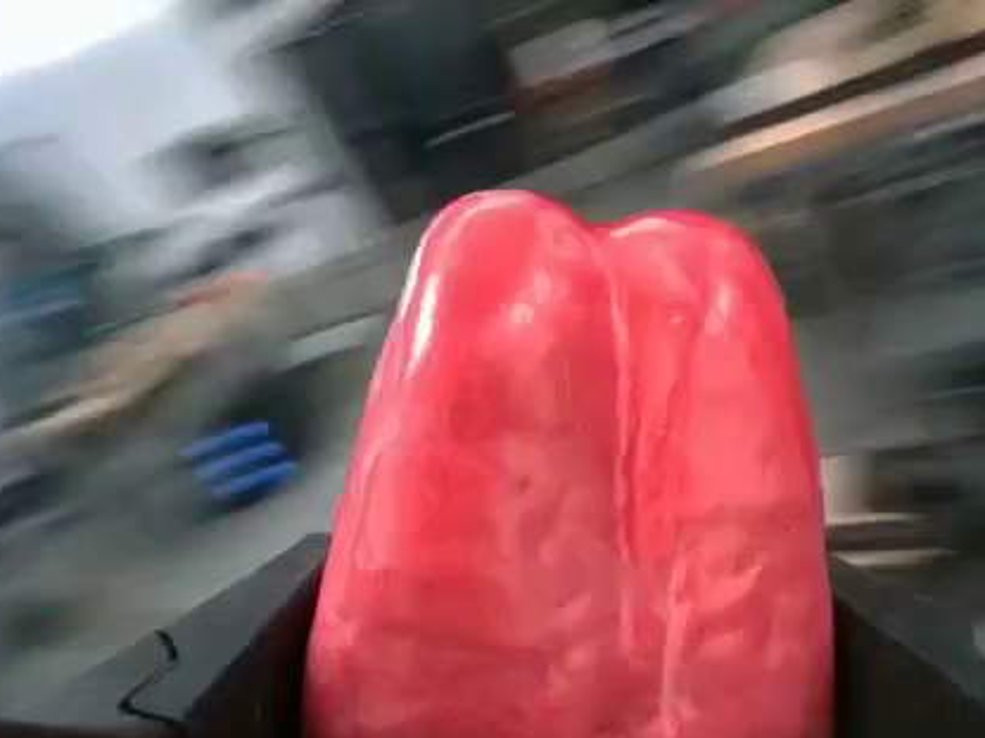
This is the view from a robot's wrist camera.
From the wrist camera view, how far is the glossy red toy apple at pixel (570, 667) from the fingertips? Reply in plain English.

The distance from the fingertips to the glossy red toy apple at pixel (570, 667) is 1.4 in.

